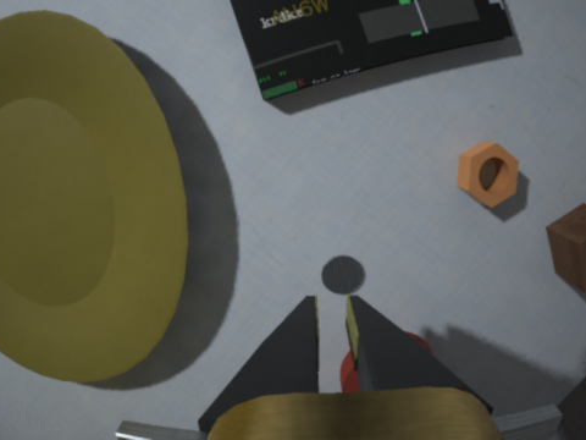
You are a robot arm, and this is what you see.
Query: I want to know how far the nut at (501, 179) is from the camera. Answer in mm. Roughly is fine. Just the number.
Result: 189
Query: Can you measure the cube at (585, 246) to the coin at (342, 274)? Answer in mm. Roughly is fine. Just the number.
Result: 152
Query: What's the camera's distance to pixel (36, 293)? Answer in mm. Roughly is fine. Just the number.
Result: 225
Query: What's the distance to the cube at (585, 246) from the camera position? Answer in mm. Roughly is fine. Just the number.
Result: 167
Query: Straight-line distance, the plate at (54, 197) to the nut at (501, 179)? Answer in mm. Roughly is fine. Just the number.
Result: 280
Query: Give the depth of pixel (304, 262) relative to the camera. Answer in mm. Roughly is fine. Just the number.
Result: 214
